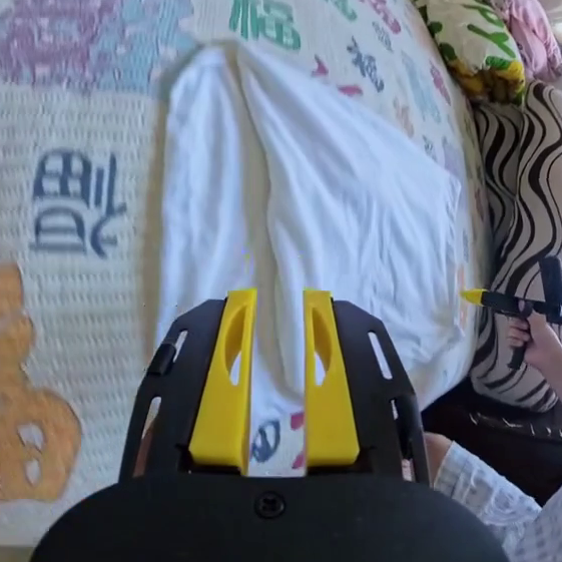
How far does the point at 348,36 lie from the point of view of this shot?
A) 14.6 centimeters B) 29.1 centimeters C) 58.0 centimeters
B)

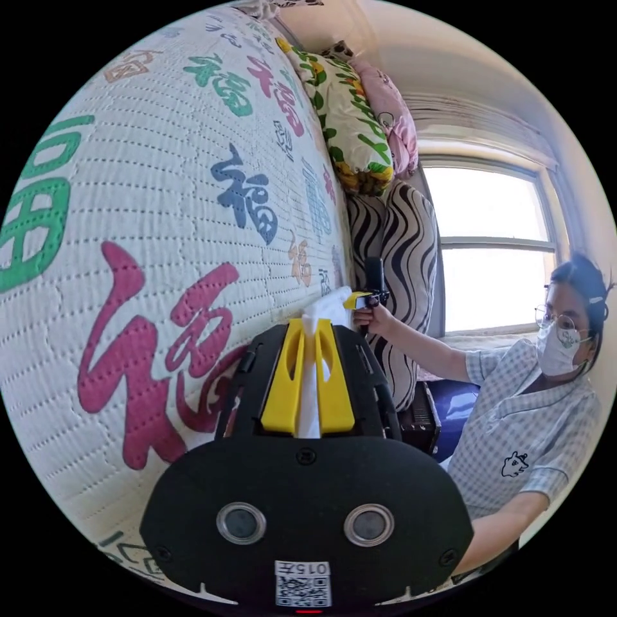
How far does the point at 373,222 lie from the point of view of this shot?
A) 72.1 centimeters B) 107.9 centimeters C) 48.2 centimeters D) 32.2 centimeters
A)

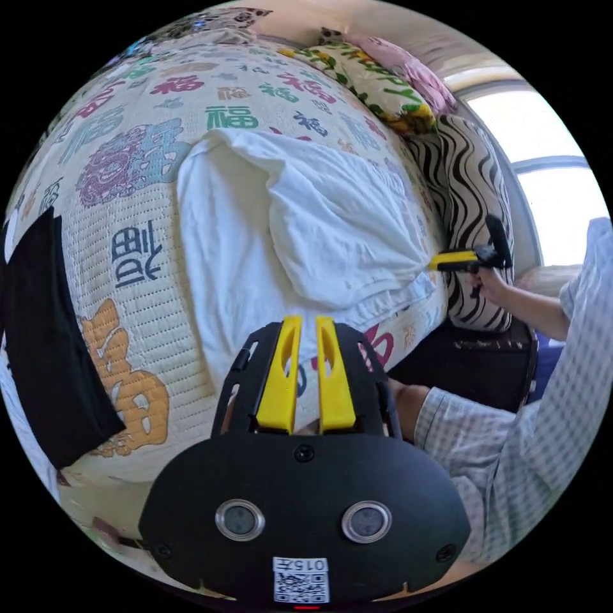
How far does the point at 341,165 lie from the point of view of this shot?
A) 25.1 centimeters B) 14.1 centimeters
A)

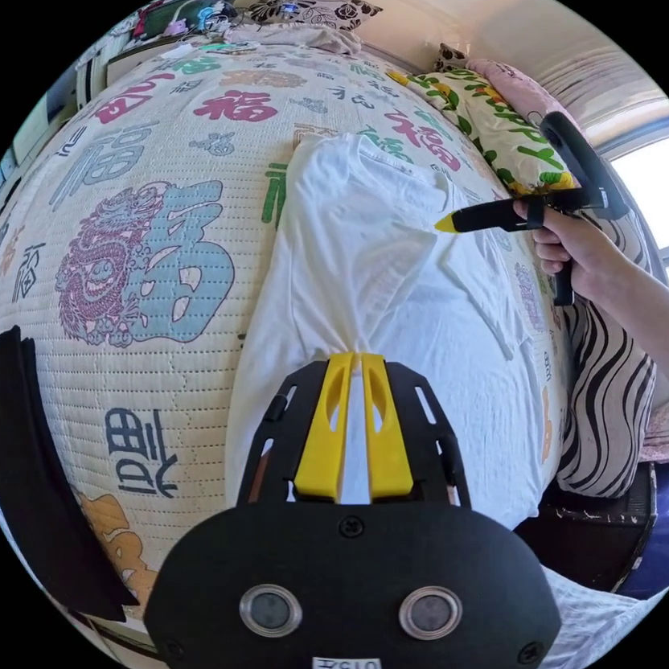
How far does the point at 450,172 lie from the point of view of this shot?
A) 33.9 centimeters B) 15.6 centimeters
A)

